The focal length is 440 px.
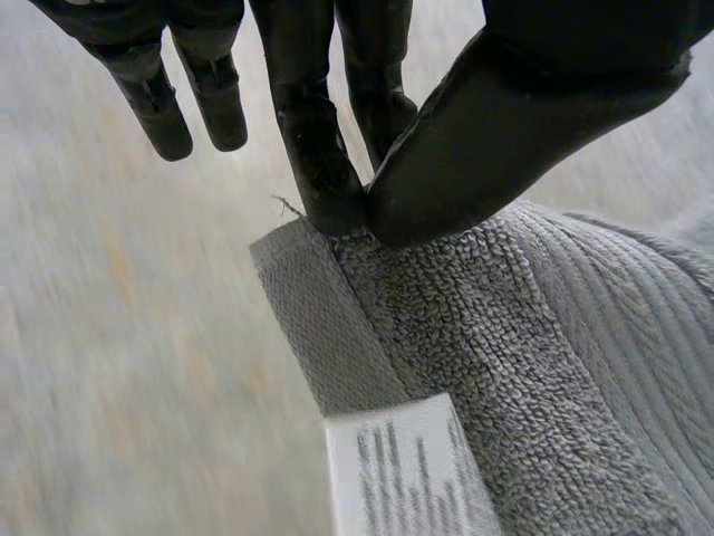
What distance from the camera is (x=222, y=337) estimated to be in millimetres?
513

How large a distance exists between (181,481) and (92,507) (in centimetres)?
8.4

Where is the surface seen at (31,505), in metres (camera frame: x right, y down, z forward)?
(-0.317, 0.227, 0.423)

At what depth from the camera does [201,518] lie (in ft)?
1.471

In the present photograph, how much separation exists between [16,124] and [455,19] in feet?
2.293

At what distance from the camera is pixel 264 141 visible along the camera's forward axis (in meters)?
0.613

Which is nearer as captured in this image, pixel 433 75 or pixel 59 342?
pixel 59 342

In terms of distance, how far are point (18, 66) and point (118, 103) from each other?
133 millimetres

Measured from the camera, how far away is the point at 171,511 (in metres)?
0.445

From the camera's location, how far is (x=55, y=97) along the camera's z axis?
567 mm

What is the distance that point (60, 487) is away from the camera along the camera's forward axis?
0.432 m

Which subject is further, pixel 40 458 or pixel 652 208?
pixel 652 208

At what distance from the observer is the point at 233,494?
46.2cm

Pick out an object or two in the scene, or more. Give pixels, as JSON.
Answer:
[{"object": "towel", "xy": [536, 369]}, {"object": "label", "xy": [406, 476]}]

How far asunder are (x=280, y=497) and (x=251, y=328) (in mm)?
189

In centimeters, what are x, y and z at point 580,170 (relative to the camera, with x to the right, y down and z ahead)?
(37.3, -17.0, 73.0)

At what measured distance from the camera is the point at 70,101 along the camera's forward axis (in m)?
0.570
